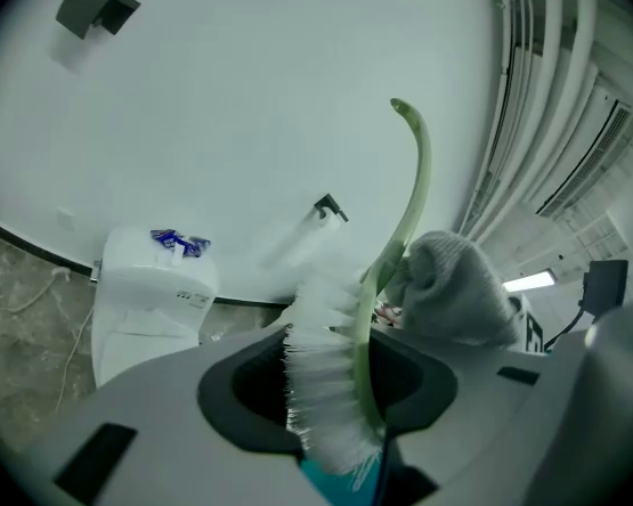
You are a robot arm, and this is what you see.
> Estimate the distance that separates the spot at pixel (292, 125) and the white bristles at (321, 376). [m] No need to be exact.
0.67 meters
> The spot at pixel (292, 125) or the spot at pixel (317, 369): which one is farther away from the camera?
the spot at pixel (292, 125)
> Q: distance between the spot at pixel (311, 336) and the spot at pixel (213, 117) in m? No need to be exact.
0.62 meters
